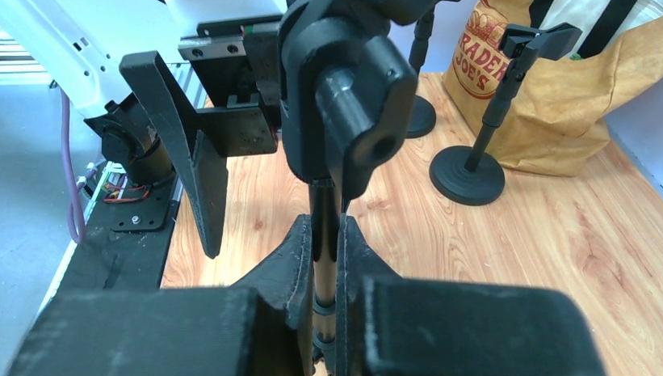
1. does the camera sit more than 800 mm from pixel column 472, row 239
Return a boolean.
False
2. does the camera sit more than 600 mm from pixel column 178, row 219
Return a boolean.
False
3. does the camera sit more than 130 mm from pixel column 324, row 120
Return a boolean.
False
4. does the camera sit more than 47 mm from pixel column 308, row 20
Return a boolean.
True
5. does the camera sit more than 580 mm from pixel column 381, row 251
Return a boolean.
False
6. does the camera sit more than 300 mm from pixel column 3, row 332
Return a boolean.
True
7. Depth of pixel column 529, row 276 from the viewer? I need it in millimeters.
~433 mm.
